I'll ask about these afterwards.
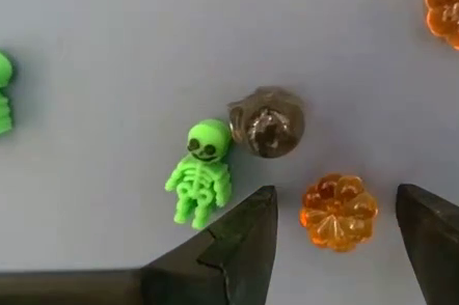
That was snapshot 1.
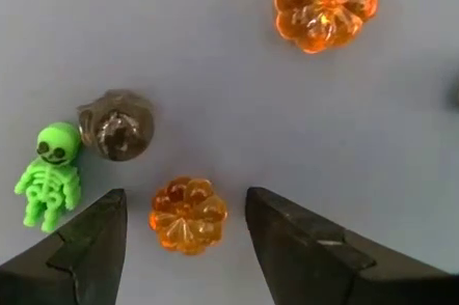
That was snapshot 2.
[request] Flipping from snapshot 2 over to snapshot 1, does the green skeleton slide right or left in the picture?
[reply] Right.
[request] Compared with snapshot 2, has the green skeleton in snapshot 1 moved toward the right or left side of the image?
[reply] Right.
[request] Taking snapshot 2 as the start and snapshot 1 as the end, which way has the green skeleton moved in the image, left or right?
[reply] Right.
